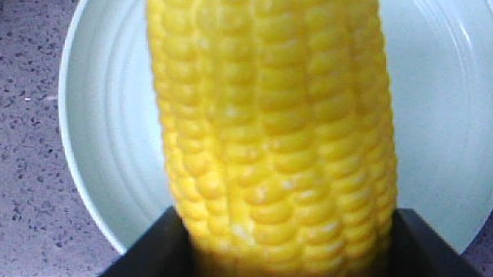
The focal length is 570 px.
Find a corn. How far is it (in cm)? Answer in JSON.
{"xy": [272, 83], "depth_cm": 9.1}
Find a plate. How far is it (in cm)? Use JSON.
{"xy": [451, 64], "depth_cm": 26.4}
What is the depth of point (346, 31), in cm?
9.3
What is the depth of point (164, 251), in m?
0.095
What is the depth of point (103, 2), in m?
0.247
